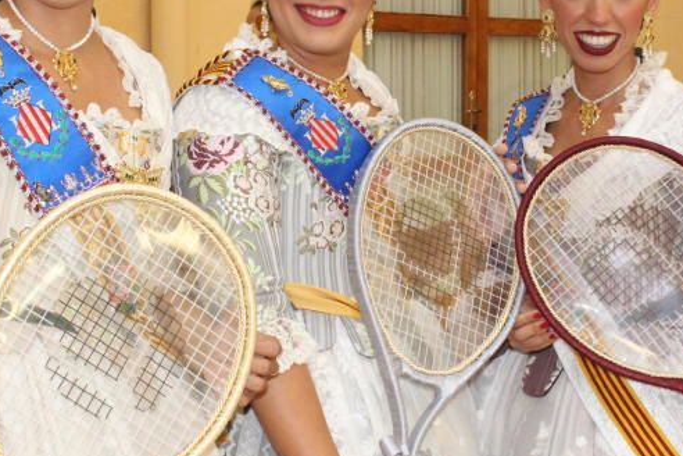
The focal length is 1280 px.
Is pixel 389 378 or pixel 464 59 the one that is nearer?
pixel 389 378

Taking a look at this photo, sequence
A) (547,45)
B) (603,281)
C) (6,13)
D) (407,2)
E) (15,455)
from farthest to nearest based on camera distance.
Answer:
(407,2)
(547,45)
(603,281)
(6,13)
(15,455)

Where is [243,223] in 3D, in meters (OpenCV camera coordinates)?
(-0.13, -0.01, 1.65)

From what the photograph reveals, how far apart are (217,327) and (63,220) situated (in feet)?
0.71

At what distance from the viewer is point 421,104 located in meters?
6.26

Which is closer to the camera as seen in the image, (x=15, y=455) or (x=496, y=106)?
(x=15, y=455)

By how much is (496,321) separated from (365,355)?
0.21 metres

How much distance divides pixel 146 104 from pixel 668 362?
0.86 m

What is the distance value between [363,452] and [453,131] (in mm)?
463

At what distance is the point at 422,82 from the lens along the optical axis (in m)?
6.24

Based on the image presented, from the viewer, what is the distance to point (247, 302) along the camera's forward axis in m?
1.38

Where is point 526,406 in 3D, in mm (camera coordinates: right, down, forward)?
(289, 278, 2015)

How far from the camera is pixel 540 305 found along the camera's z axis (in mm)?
1810

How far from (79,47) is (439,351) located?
619mm

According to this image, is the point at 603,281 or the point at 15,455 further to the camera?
the point at 603,281

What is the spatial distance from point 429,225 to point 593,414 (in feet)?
1.31

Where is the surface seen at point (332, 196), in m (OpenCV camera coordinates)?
(-0.01, -0.04, 1.76)

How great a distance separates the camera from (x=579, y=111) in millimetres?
2225

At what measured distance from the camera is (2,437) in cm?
131

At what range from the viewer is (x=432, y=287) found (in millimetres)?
1773

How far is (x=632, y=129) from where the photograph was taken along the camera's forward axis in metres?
2.09

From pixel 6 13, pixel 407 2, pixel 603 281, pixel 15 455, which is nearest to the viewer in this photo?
pixel 15 455

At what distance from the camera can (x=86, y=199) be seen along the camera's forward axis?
128 centimetres
